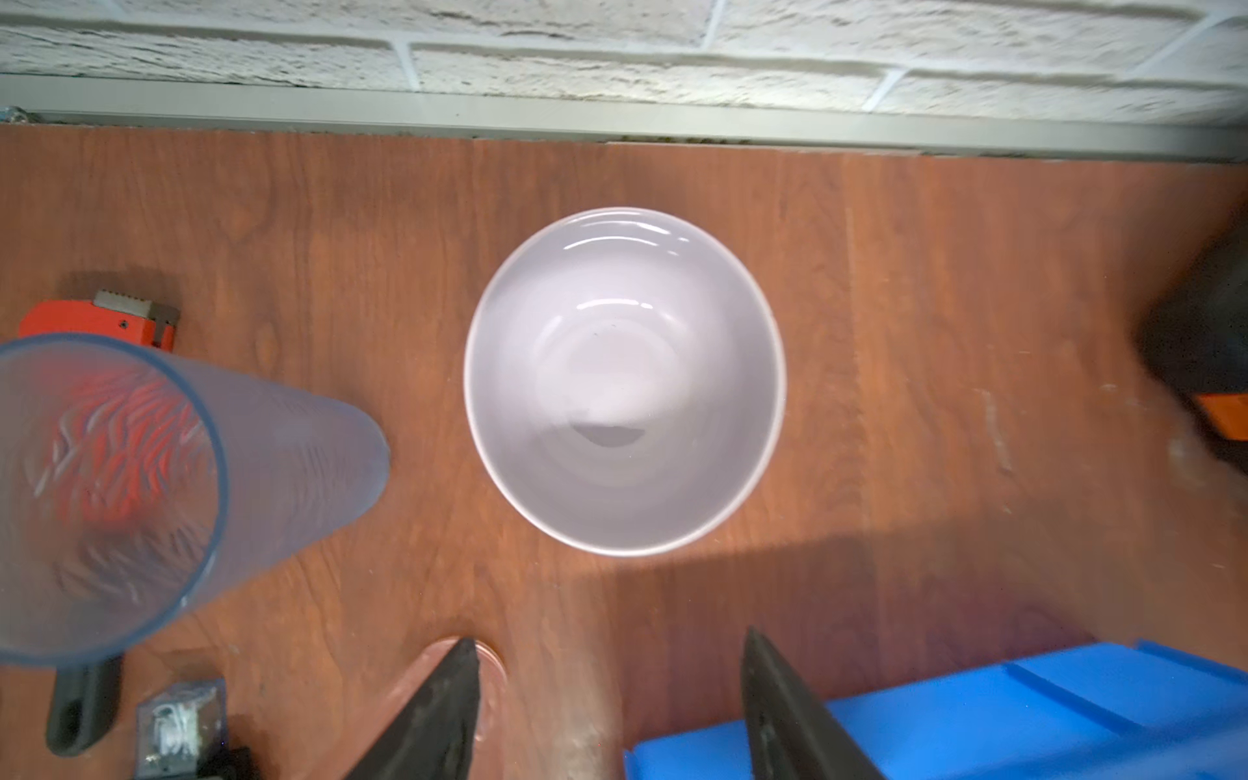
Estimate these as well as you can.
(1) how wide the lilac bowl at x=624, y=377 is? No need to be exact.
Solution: 159 mm
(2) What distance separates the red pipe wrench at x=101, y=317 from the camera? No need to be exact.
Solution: 228 mm
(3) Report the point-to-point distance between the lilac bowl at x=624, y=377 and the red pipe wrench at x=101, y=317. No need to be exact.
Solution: 279 mm
